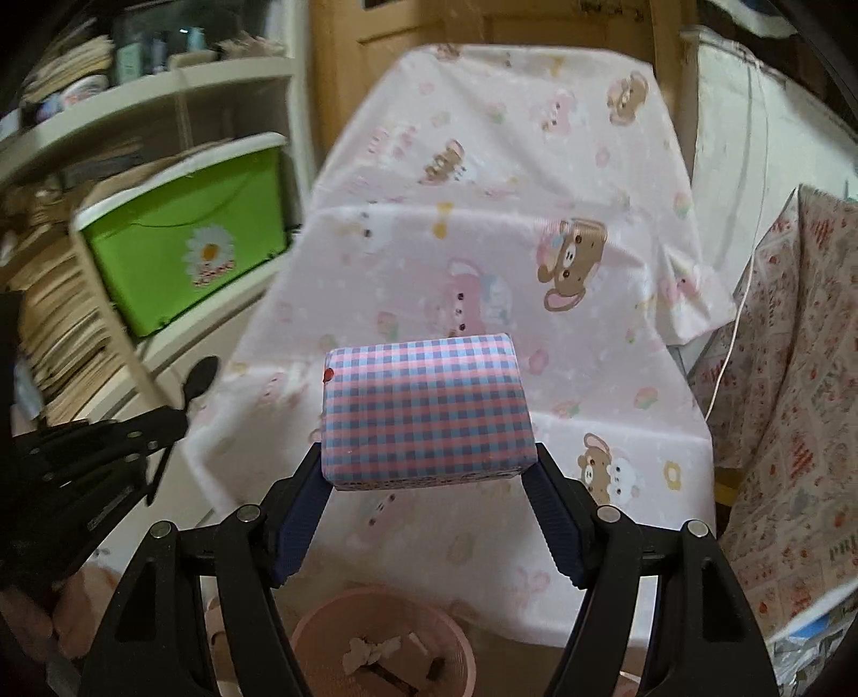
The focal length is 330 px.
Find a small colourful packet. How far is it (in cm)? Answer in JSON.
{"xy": [433, 412], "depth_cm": 10.5}
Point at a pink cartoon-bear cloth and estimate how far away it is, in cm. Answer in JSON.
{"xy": [466, 211], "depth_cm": 23.9}
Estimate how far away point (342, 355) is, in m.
0.12
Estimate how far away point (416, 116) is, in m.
0.37
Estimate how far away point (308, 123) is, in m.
0.51
